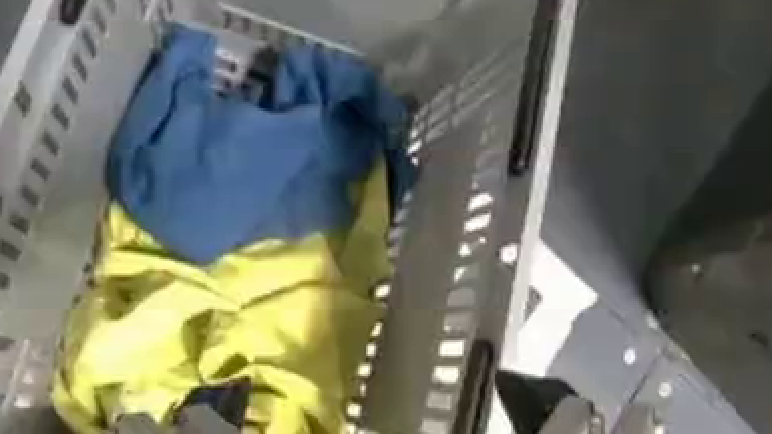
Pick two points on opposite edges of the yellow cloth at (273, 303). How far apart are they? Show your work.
Actual span ≈ 22.0 cm
Opposite edges: (83, 295), (380, 308)
Span in pixels = √((380 - 83)² + (308 - 295)²) = 297 px
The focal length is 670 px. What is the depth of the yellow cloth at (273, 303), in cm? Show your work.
Depth = focal length · actual span / span in pixels = 670 · 22.0 / 297 = 49.6 cm
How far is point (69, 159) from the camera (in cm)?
40.9
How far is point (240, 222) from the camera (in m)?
0.481
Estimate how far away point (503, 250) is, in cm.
37.9
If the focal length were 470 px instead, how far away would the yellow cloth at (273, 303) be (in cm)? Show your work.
Depth = focal length · actual span / span in pixels = 470 · 22.0 / 297 = 34.8 cm
